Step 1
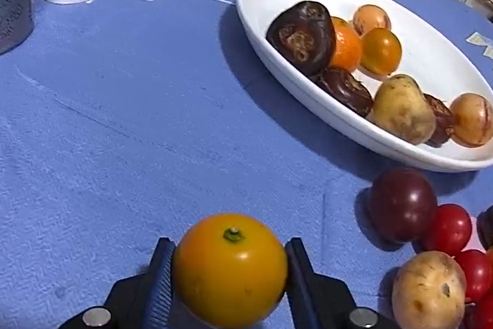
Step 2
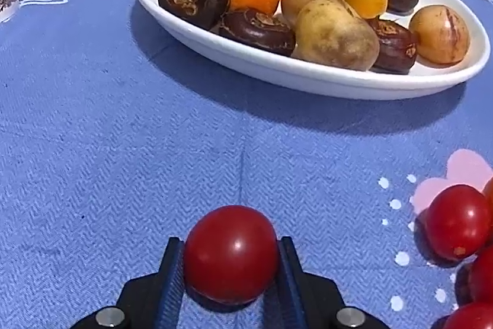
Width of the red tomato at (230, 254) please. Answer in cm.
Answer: 3.0 cm
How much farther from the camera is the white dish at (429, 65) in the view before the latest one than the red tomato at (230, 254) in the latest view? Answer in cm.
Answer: 22.0 cm
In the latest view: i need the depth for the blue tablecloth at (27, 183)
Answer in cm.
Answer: 14.4 cm
